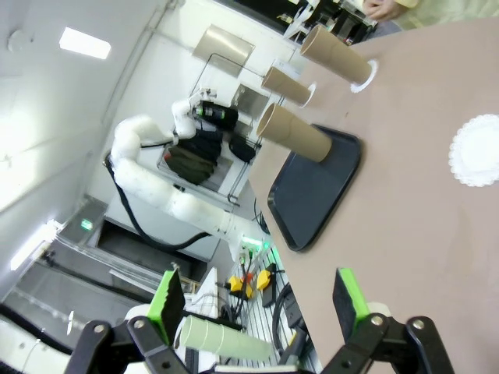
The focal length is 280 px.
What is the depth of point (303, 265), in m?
0.52
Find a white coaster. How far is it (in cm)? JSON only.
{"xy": [473, 155], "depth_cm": 26.0}
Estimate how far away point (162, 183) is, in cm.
101.0
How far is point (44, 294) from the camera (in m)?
2.46
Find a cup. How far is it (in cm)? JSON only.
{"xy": [279, 126], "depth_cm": 57.0}
